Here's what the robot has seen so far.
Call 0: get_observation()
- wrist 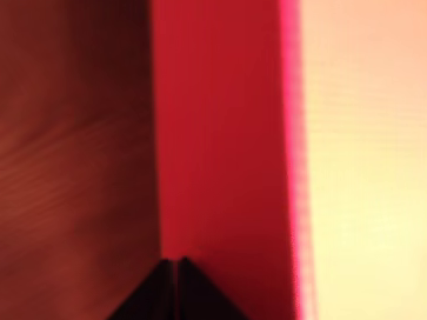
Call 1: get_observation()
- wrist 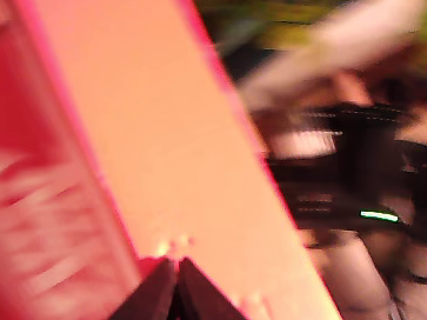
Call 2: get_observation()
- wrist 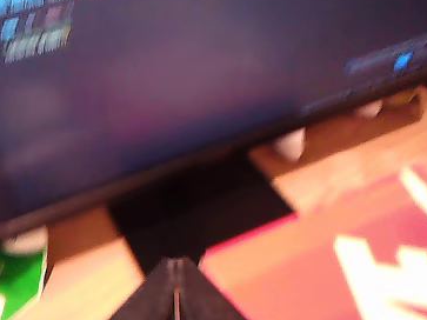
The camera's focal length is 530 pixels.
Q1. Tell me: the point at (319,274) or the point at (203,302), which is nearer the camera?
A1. The point at (203,302).

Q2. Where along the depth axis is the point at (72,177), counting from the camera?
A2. 16.8 inches.

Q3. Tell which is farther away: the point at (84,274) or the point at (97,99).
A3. The point at (84,274).

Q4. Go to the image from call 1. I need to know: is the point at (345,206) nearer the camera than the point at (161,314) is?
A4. No.

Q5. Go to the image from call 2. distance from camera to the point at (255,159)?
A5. 26.0 inches.

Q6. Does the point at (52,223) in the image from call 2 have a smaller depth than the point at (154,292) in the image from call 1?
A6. No.

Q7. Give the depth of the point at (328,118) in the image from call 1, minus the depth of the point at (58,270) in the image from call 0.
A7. 9.6 inches.

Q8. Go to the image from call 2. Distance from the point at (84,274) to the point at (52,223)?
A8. 4.4 inches.

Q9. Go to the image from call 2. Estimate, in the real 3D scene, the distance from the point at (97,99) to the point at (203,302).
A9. 12.5 inches.

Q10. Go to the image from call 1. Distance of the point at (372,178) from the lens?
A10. 18.8 inches.

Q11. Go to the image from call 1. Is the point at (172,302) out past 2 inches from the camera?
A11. Yes.

